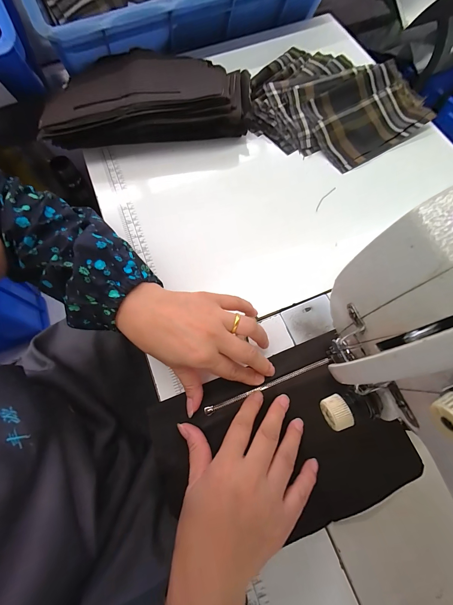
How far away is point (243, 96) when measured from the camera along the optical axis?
0.393 metres

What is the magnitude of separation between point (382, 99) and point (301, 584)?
63.1 cm

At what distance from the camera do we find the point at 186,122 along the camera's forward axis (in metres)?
0.373

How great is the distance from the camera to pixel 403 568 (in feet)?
0.776

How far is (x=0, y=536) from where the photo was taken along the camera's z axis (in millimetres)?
190

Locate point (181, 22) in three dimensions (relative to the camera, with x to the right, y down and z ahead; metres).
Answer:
(-0.077, -0.476, 0.445)

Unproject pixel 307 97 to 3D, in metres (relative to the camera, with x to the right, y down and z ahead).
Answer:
(0.124, -0.314, 0.401)

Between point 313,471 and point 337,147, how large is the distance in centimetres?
43.3

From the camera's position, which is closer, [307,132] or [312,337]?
[312,337]

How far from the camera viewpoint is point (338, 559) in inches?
9.46

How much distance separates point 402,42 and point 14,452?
1.536 m

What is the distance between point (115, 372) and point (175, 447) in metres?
0.236

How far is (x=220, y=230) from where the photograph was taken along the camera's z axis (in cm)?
40.1

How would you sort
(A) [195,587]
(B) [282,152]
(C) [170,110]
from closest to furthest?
(A) [195,587] < (C) [170,110] < (B) [282,152]

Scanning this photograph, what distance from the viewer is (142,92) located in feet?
1.267

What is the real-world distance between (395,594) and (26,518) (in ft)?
1.060

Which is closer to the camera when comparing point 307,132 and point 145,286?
point 145,286

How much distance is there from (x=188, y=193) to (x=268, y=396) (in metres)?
0.306

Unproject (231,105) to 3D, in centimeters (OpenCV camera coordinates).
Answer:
(0.7, -28.3, 37.6)

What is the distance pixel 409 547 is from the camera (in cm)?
24.2

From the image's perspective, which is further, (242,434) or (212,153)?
(212,153)

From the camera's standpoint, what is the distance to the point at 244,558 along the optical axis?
0.195m

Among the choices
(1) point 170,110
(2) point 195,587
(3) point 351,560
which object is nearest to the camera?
(2) point 195,587
